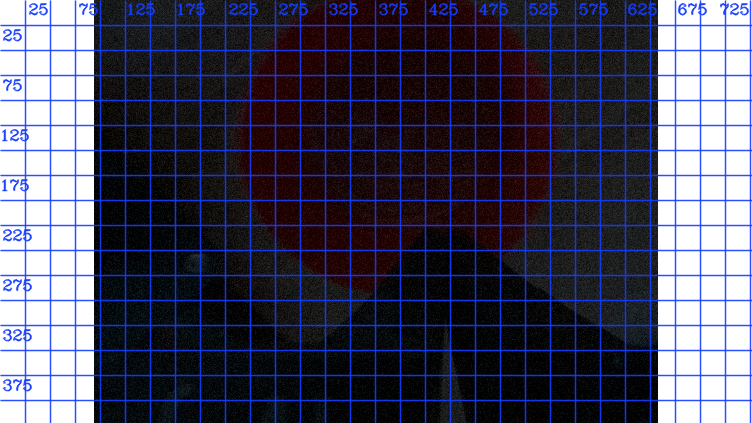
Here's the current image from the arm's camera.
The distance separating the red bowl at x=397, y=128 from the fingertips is 11.3 cm.
